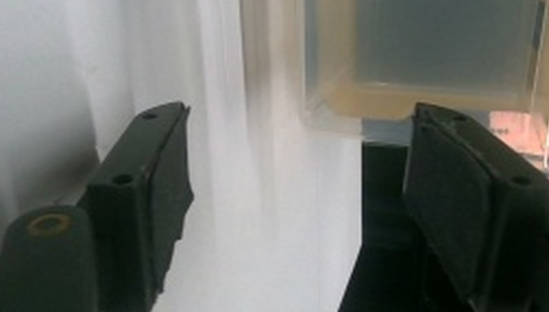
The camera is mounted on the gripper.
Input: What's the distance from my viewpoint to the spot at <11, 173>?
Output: approximately 8.4 centimeters
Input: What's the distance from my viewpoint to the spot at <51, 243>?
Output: approximately 6.0 centimeters
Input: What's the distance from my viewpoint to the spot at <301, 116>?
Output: approximately 24.9 centimeters
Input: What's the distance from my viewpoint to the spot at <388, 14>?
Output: approximately 22.0 centimeters
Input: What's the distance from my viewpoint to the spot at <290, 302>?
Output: approximately 26.7 centimeters
